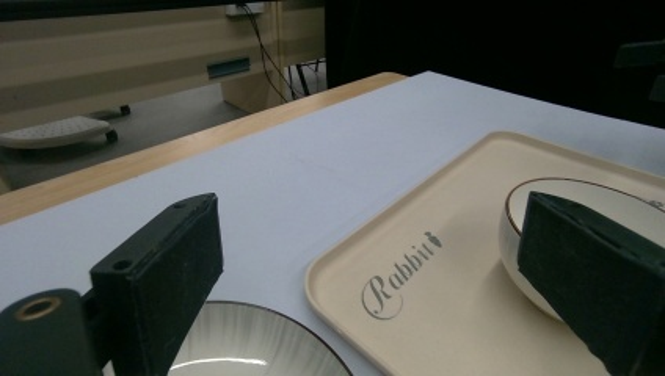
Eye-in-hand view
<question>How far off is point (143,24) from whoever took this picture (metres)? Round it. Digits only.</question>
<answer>1.15</answer>
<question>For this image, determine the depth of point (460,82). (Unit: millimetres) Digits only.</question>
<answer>669</answer>
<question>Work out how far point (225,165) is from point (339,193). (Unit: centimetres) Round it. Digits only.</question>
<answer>14</answer>
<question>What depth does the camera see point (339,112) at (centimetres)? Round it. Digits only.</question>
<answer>52</answer>
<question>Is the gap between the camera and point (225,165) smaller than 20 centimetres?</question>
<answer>No</answer>
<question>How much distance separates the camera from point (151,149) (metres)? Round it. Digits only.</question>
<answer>0.45</answer>
